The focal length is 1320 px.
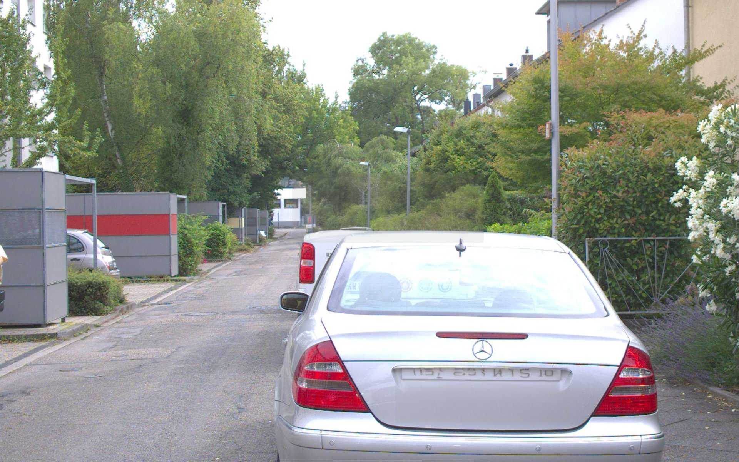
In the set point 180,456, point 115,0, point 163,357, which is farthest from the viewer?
point 115,0

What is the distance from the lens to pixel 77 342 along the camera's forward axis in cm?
1781

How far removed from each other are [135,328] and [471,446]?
1461 centimetres

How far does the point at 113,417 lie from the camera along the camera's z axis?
33.9 feet

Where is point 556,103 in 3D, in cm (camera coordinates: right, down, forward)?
(274, -176, 1909)

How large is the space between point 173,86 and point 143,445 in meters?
39.3

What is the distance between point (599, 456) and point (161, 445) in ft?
14.2

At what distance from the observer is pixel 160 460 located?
8.42 metres

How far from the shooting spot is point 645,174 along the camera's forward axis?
15.1 m

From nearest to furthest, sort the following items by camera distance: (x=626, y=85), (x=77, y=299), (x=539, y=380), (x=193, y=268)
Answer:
1. (x=539, y=380)
2. (x=626, y=85)
3. (x=77, y=299)
4. (x=193, y=268)

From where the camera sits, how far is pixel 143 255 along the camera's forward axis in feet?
115

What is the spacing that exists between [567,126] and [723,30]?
515 cm

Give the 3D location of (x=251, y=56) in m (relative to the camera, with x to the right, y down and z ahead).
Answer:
(-4.27, -6.22, 48.66)

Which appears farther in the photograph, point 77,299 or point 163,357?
point 77,299

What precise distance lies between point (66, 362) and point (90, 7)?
123ft

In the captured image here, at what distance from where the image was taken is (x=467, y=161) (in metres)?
35.1

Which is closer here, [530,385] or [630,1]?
[530,385]

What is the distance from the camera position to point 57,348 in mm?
16677

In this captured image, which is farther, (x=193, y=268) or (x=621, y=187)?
(x=193, y=268)

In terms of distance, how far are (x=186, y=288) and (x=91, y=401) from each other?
64.7 ft

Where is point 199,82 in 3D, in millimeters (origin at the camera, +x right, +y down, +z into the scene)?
(-6329, -5382, 49739)

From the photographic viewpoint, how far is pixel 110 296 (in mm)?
22416

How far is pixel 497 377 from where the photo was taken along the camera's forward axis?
5.47 meters
